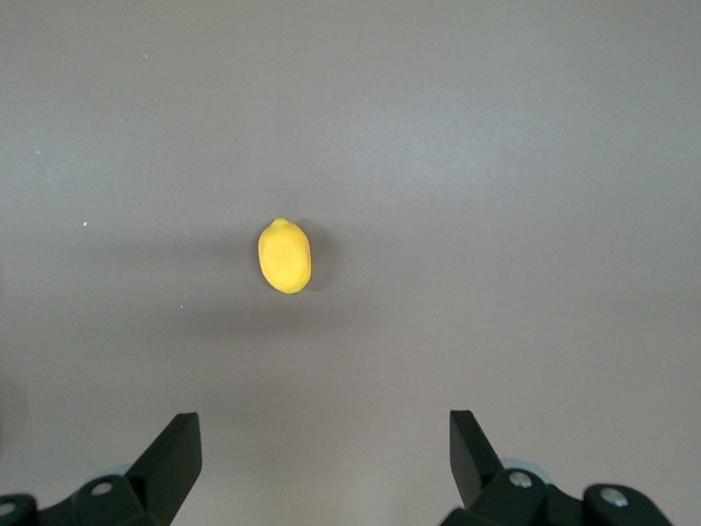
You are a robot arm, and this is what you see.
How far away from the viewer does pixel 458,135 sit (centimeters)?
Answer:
That's 51.3 centimeters.
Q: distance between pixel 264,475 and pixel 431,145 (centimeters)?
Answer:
That's roughly 50.4 centimeters.
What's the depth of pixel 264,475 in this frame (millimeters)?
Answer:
600 millimeters, roughly.
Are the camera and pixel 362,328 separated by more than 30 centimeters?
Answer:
yes
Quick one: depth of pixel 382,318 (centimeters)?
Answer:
That's 55.6 centimeters.
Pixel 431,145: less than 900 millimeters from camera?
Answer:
yes
